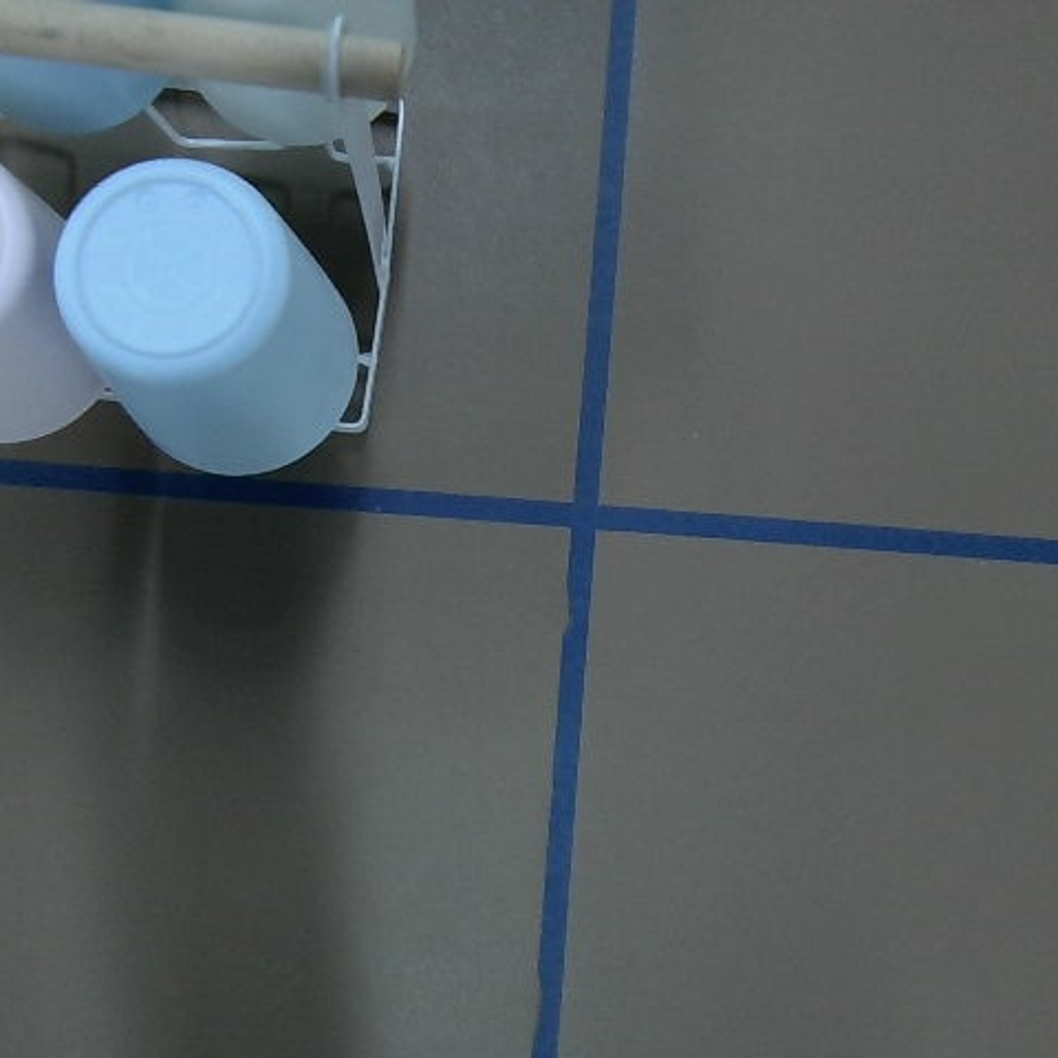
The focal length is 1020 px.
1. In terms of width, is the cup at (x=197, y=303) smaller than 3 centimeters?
nope
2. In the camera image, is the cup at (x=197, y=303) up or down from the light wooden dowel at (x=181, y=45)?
down
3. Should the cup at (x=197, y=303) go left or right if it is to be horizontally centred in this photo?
right
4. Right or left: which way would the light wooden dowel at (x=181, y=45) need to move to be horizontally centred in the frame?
right
